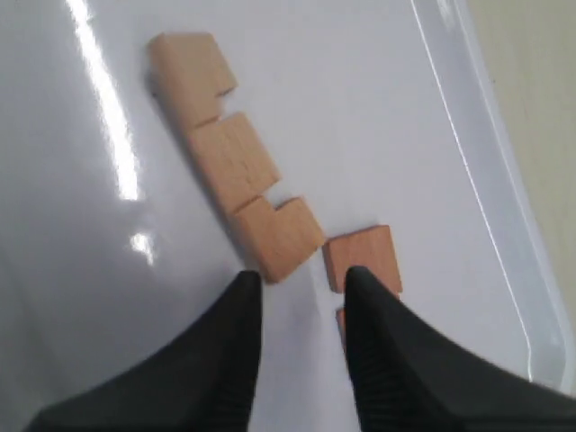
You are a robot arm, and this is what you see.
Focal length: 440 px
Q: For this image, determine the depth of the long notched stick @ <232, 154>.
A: About 136 millimeters from the camera.
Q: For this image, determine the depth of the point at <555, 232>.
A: About 208 millimeters from the camera.
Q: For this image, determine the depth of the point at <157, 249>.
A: About 134 millimeters from the camera.
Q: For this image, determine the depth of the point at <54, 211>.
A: About 123 millimeters from the camera.
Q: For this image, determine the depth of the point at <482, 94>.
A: About 186 millimeters from the camera.
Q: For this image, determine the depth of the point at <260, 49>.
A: About 149 millimeters from the camera.
